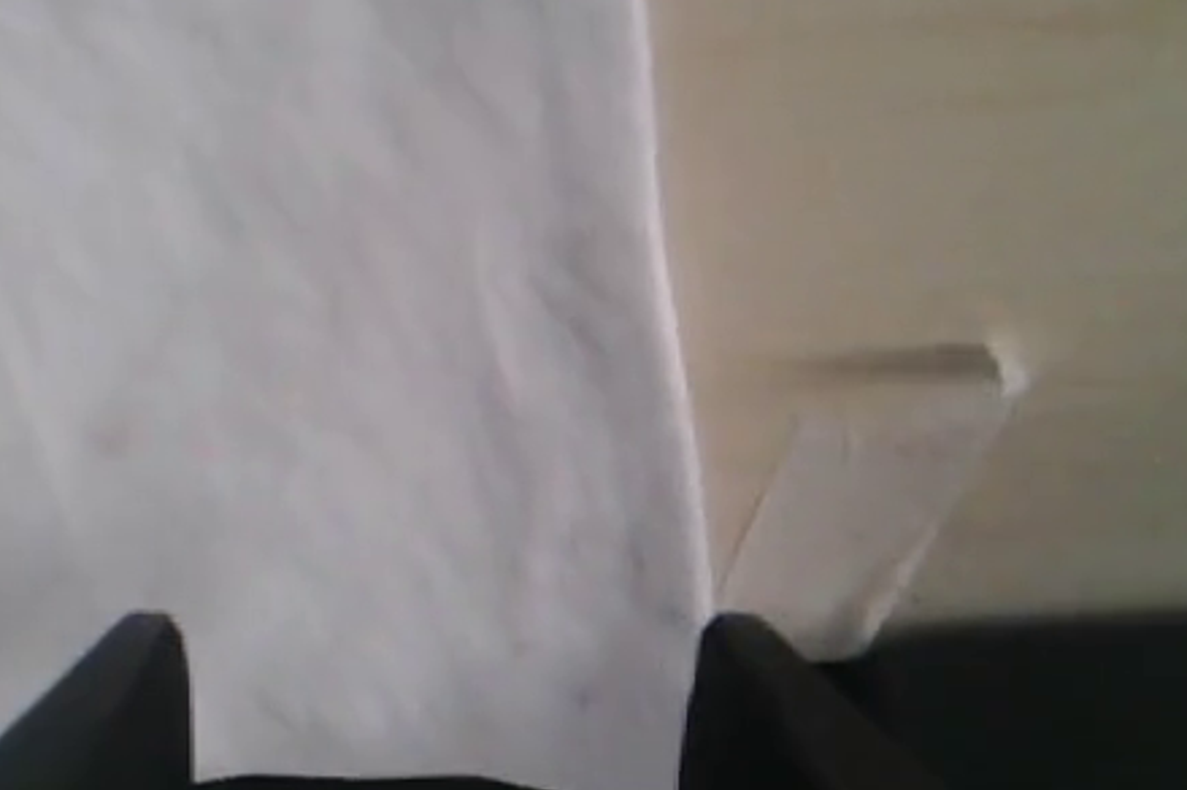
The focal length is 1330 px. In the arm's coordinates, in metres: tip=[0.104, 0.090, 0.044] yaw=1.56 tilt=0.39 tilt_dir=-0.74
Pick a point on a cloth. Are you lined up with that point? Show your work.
Cloth: at (117, 196)
Spot straight below the gripper: (536, 408)
Gap right in the picture ≈ -0.051 m
Gap up in the picture ≈ 0.020 m
Picture right, in the arm's axes = (cos(yaw), sin(yaw)) = (cos(1.56), sin(1.56)) = (0.011, 1.000)
Picture up, in the arm's axes = (-sin(yaw), cos(yaw)) = (-1.000, 0.011)
Move = gap right · picture right + gap up · picture up = -0.051 · (0.011, 1.000) + 0.020 · (-1.000, 0.011) = (-0.021, -0.051) m
New position = tip + move = (0.104, 0.090) + (-0.021, -0.051) = (0.083, 0.039) m
Length of the move = √((-0.021)² + (-0.051)²) = 0.055 m
Lined up (within 0.02 m)? 0.055 ≥ 0.02, so no
